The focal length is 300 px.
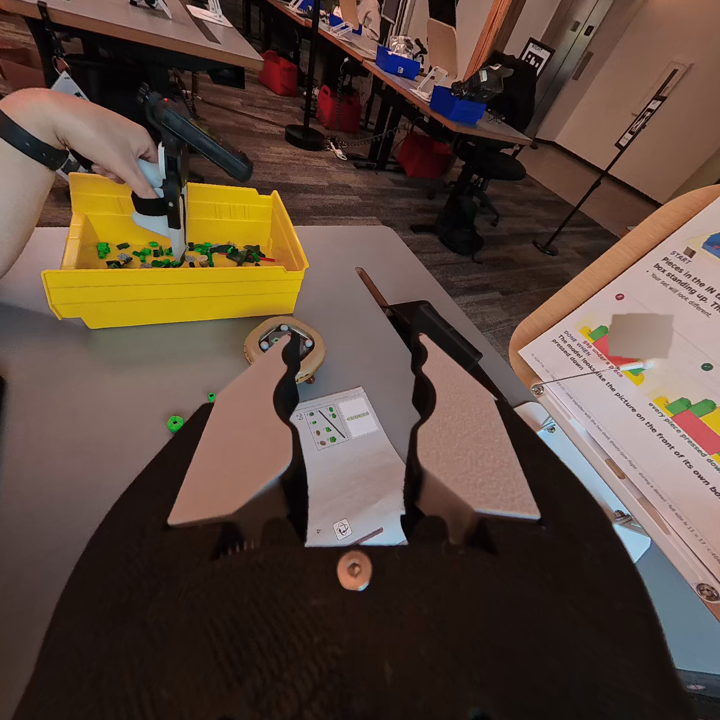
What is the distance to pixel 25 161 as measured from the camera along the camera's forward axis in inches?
12.32

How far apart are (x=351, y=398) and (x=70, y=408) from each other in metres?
0.316

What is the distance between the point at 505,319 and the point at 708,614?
5.724 ft

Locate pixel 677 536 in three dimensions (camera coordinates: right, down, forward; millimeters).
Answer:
(265, 147, 252)

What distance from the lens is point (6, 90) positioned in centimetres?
205.0

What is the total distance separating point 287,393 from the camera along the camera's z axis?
10.2 centimetres

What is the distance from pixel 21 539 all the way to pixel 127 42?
153.3 cm

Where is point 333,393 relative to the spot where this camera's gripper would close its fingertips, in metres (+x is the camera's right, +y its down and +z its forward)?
(-0.035, 0.060, 0.268)

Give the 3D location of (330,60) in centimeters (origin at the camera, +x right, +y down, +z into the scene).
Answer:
(-28.3, -287.8, 290.4)

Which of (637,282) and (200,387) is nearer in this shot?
(637,282)

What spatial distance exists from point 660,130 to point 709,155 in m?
0.818

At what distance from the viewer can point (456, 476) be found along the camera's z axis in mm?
70

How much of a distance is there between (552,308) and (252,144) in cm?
306.0

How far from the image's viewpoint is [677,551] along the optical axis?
9.65 inches

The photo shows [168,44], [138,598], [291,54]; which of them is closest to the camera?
[138,598]

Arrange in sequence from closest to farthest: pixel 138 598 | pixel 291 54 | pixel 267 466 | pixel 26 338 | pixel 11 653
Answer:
pixel 138 598 < pixel 267 466 < pixel 11 653 < pixel 26 338 < pixel 291 54

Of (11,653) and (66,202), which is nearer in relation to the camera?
(11,653)

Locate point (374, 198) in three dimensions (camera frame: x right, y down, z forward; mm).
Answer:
(118, -1353, 2531)

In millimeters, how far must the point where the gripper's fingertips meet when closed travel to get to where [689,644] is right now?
531

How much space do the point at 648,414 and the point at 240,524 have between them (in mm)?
354

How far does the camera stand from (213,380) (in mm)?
389

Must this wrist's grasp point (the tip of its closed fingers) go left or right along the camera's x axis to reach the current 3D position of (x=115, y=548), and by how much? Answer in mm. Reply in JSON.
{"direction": "left", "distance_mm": 44}

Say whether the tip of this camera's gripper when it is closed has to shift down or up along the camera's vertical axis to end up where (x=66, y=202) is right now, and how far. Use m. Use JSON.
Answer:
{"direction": "up", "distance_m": 0.797}

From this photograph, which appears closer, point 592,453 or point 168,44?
point 592,453

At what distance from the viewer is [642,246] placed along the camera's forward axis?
0.930 ft

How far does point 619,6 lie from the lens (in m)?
4.734

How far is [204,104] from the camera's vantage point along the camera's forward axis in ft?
9.299
